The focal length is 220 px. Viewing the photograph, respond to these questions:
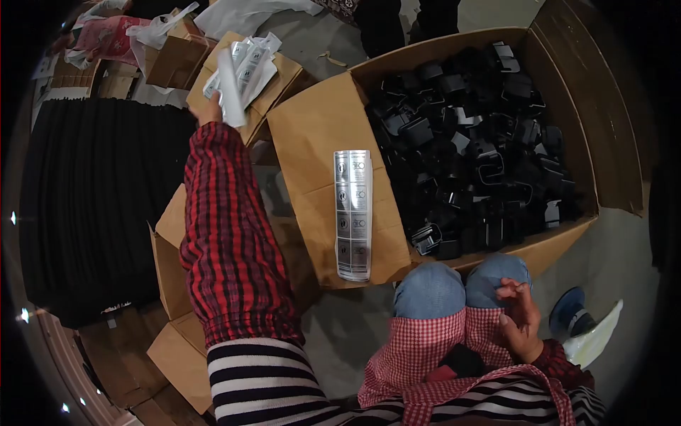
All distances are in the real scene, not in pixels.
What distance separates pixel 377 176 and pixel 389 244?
6.03 inches

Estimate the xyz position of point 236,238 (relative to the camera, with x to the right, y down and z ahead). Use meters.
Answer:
(-0.095, 0.021, 0.196)

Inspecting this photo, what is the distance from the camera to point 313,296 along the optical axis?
768 mm

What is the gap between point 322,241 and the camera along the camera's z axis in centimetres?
53.4

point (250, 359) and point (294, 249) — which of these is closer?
point (250, 359)

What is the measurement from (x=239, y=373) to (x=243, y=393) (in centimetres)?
1.6

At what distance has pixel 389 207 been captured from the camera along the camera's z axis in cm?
46.9

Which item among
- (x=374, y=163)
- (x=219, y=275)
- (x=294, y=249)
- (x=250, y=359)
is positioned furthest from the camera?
(x=294, y=249)

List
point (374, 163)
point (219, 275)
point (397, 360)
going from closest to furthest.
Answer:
point (219, 275) < point (397, 360) < point (374, 163)

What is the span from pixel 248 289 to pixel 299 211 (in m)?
0.40

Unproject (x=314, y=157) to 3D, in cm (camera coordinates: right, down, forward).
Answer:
(-4.9, -14.2, 49.9)

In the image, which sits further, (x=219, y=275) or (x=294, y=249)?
(x=294, y=249)

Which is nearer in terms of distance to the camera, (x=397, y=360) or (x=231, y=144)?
(x=231, y=144)

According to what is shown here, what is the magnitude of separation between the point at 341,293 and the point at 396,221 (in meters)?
0.47

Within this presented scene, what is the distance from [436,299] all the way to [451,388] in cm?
15.3

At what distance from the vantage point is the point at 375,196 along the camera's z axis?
1.565 feet

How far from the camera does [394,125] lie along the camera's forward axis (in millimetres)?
535

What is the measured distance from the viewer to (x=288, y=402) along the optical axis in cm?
11.1

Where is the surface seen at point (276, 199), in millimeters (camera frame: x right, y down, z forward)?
(-234, -70, 855)

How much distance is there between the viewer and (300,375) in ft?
0.46

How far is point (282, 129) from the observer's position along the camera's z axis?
0.52 meters

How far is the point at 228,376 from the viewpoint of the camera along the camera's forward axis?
116 millimetres

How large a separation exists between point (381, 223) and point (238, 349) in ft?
1.32
